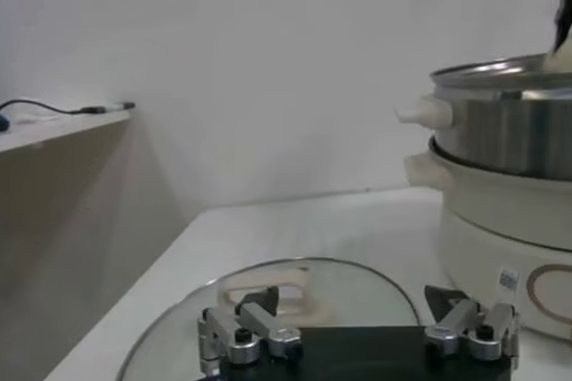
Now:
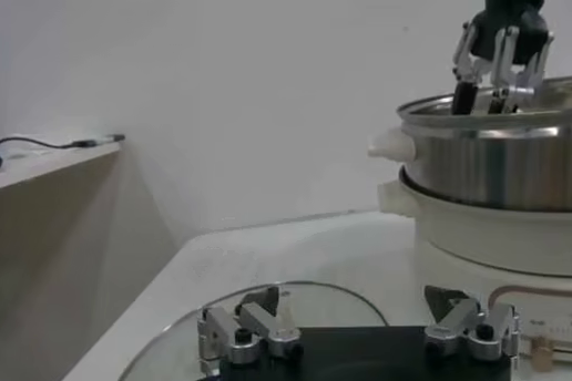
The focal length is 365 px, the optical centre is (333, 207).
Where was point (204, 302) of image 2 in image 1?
[217, 277]
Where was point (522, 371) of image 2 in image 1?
[561, 356]
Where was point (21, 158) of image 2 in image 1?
[29, 124]
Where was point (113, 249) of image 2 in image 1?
[123, 221]
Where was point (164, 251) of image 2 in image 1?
[174, 225]
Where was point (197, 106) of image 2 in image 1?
[210, 74]
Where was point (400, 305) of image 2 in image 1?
[423, 284]
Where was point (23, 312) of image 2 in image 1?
[34, 283]
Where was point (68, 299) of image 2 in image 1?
[77, 271]
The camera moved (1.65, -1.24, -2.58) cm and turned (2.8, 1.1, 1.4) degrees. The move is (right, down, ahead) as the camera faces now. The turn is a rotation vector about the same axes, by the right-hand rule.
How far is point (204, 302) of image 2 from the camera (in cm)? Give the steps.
Same point in image 1: (217, 277)
Lens distortion: small
Without the rotation = (217, 277) rotated by (-2.8, -1.1, -1.4) degrees = (210, 299)
Disparity in x = 210 - 204 = 6 px, too small to triangulate
Depth ≈ 49.9 cm
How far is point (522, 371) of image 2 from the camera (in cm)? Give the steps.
Same point in image 1: (561, 356)
Lens distortion: small
Without the rotation = (561, 356) rotated by (-2.8, -1.1, -1.4) degrees = (560, 370)
Disparity in x = 560 - 522 = 38 px
Pixels from centre = 560 - 333 = 227 px
Depth = (focal length × move right - pixels from centre × move ahead) / disparity = (365 × 1.65 - 227 × (-2.58)) / 38 = (602.25 - (-585.66)) / 38 = 1187.91 / 38 = 31.3 cm
